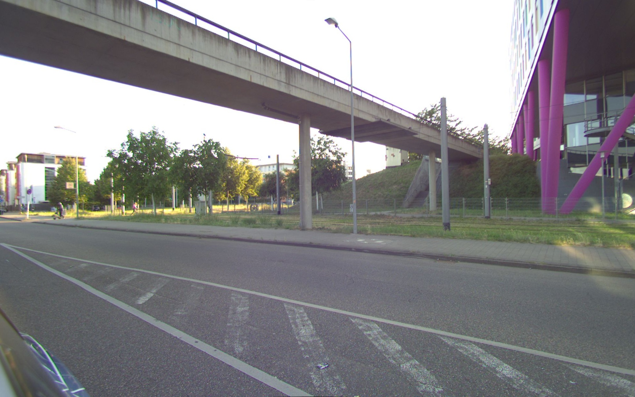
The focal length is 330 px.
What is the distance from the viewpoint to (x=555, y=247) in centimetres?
960

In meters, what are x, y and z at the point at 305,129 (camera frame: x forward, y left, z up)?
(17.25, 0.35, 3.43)

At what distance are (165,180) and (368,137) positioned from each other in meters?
16.6

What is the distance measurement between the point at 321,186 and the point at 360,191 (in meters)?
8.31

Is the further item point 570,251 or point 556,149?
point 556,149

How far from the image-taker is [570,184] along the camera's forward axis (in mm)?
29727

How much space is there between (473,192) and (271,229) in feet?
81.5

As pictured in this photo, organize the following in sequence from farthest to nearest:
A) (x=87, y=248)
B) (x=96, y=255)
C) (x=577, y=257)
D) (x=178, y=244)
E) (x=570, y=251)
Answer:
(x=178, y=244) > (x=87, y=248) > (x=96, y=255) > (x=570, y=251) > (x=577, y=257)

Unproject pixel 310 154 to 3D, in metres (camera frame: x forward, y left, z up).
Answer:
(17.40, 0.13, 2.23)

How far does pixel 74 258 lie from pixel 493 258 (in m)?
11.1

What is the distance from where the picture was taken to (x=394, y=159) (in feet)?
153

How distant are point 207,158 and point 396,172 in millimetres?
27177

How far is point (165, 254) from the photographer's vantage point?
9986mm

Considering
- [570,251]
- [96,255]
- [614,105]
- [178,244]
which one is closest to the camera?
[570,251]

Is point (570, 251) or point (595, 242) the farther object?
point (595, 242)

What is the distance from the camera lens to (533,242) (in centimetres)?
1060

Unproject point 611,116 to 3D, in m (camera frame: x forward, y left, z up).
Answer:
(28.19, -25.53, 6.70)

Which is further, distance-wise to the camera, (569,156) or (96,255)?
(569,156)

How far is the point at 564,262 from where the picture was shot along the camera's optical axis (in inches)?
300

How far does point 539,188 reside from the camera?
101ft

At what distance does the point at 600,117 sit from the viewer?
1132 inches

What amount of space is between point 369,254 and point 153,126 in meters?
24.4

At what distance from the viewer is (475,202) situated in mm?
31864
